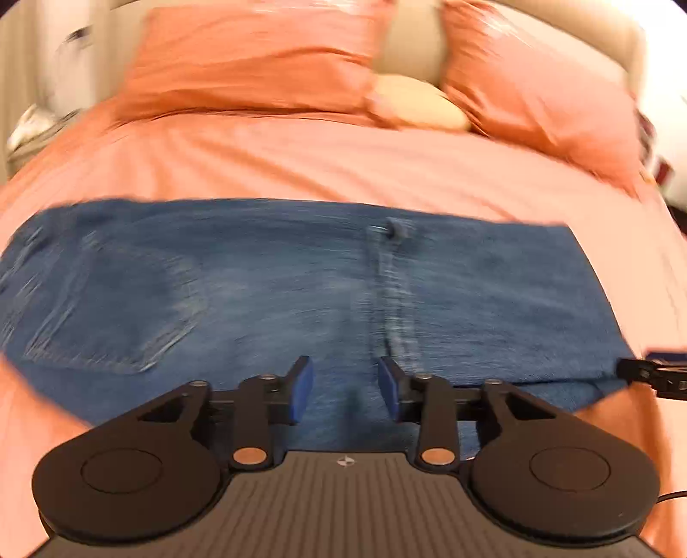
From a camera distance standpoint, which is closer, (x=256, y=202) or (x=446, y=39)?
(x=256, y=202)

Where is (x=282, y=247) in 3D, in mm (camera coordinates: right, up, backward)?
(-50, 41, -258)

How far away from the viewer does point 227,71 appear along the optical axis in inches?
18.67

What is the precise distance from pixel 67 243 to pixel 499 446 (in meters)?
0.358

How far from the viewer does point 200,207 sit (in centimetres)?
27.3

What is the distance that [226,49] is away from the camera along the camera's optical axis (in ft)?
1.512

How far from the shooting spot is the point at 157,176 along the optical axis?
0.362m

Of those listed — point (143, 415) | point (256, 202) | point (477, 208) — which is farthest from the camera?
point (477, 208)

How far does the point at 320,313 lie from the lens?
223mm

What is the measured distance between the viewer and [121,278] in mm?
218

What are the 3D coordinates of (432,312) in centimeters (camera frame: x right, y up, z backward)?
(6.4, -1.1, -23.4)

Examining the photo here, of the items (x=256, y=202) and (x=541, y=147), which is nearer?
(x=256, y=202)

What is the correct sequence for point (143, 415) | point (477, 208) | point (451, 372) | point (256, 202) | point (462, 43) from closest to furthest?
point (143, 415)
point (451, 372)
point (256, 202)
point (477, 208)
point (462, 43)

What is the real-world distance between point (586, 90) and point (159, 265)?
88.3cm

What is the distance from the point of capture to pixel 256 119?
1.663 feet

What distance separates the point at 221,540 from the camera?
4.0 centimetres

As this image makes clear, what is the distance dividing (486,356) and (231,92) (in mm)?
598

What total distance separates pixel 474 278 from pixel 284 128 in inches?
15.59

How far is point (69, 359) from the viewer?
0.566 ft

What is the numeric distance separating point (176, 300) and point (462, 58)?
0.728 meters

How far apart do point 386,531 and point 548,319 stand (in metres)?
0.264

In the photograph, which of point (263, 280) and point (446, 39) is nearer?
point (263, 280)

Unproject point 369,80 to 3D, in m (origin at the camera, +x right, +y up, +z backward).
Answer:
(0.047, 0.410, -0.515)
